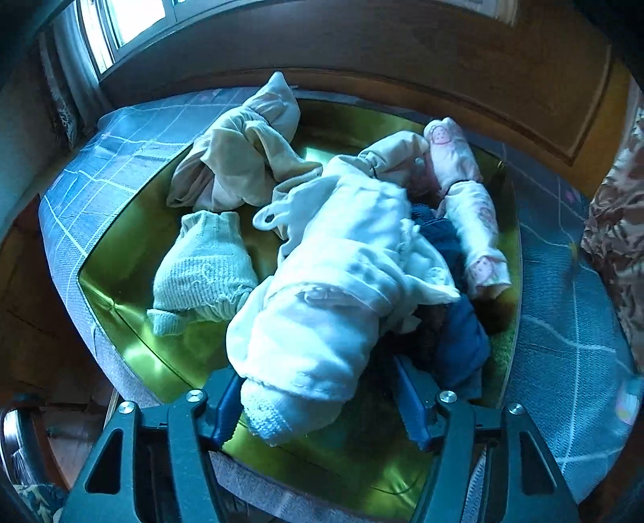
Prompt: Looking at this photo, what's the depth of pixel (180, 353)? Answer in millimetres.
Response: 153 mm.

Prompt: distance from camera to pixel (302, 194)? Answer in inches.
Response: 4.8 in.

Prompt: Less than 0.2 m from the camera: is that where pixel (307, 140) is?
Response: No.

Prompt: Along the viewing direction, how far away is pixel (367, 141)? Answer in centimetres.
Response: 22.3 cm.

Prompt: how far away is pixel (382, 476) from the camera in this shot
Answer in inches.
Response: 4.3 in.

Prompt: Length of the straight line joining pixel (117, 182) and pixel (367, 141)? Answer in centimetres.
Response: 35.8 cm.

